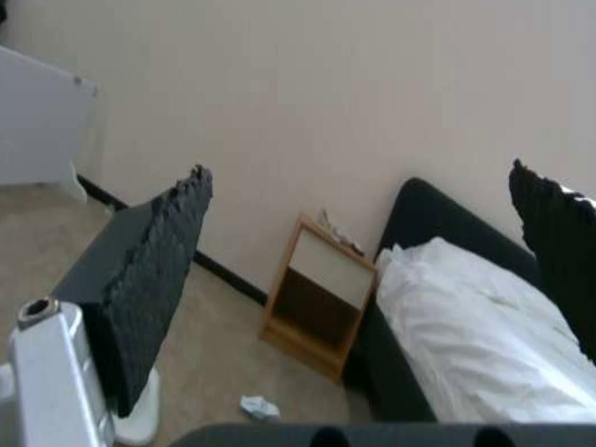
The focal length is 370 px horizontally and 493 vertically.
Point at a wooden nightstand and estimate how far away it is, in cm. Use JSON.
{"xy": [318, 299], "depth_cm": 171.7}
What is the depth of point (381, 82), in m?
1.975
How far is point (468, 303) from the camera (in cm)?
110.1
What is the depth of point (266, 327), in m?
1.654
